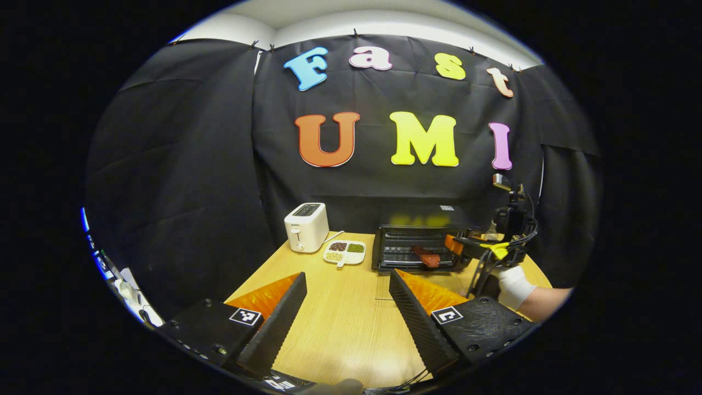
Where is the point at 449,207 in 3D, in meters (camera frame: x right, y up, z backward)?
(0.375, -0.023, -0.584)

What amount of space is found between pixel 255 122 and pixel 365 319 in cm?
97.8

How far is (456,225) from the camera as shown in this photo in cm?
43.7

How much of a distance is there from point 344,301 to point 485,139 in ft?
3.348

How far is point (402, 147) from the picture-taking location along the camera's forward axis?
0.740m

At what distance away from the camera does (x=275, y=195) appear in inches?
34.00

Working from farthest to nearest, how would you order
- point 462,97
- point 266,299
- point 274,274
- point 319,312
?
point 462,97
point 274,274
point 319,312
point 266,299

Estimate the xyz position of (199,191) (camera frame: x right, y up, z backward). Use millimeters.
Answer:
(-606, 48, -511)

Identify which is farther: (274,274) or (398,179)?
(398,179)

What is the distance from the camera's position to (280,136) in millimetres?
738

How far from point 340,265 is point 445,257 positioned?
1.169ft

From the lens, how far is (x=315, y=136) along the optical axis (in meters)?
0.758

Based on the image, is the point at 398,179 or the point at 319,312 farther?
the point at 398,179

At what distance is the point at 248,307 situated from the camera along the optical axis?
75mm

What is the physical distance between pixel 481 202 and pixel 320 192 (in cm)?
84.6

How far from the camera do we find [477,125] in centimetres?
64.6

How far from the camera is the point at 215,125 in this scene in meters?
0.503

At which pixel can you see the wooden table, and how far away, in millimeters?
(340,329), 310 millimeters
